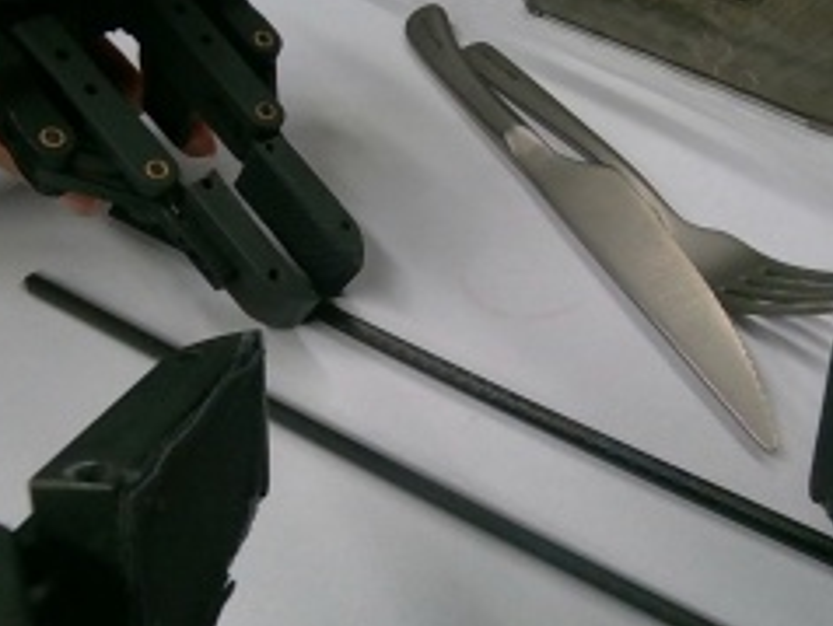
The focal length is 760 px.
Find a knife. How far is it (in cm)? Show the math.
Position in the image: (596, 201)
Endpoints: (581, 242), (636, 194)
Size in the image = √((636 − 581)² + (242 − 194)²) = 73 px
Actual size ≈ 2.1 cm
Depth = focal length × actual size ÷ size in the image = 760 × 2.1 ÷ 73 = 21.9 cm
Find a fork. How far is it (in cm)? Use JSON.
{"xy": [761, 288], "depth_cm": 18.2}
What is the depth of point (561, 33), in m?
0.291
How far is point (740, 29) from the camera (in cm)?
23.0
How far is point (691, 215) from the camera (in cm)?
20.9
